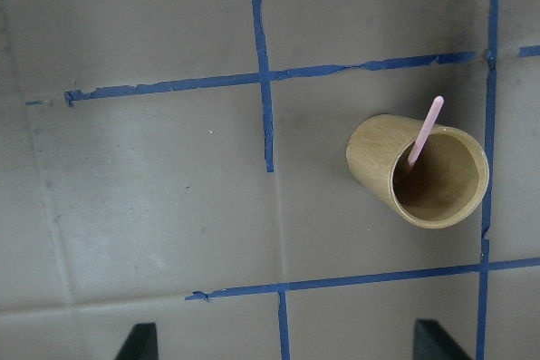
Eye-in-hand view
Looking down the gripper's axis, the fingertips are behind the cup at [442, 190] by 22.6 cm.
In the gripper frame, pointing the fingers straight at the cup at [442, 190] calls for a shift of 16.1 cm to the right and 2.7 cm up.
